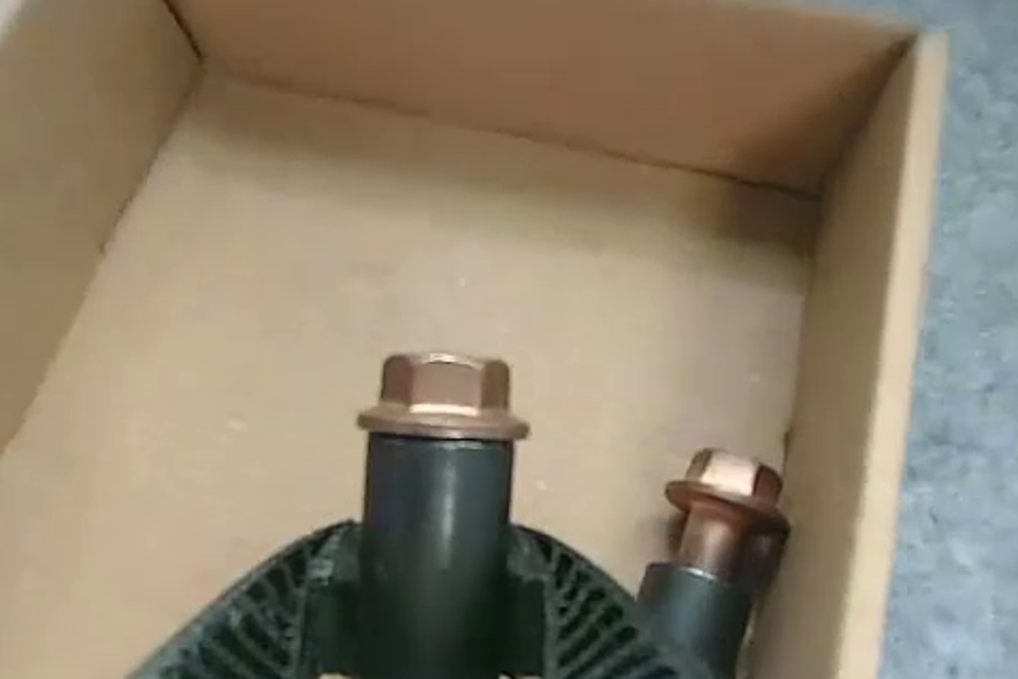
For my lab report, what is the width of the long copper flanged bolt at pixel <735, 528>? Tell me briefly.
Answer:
I'd estimate 20 mm.
